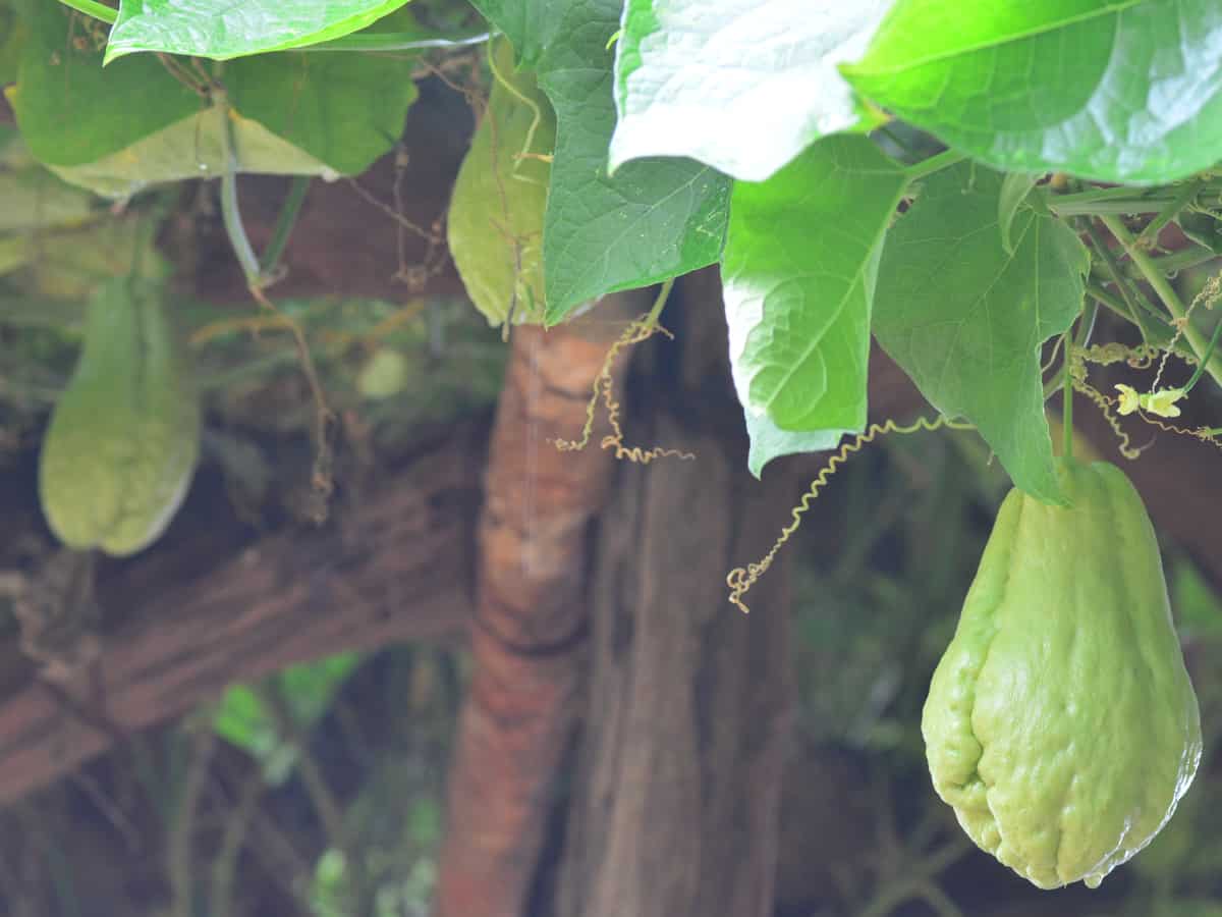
| width across the green stem @ <231, 195> | 0.6 cm |
| object length the chayote fruit @ <1064, 686> | 13.4 cm |
| width (the chayote fruit @ <1064, 686>) | 8.1 cm |
| far object the vine stem @ <1067, 412> vs the green stem @ <231, 195> | the green stem |
| gripper opening for the vine stem @ <1067, 412> | 0.4 cm |
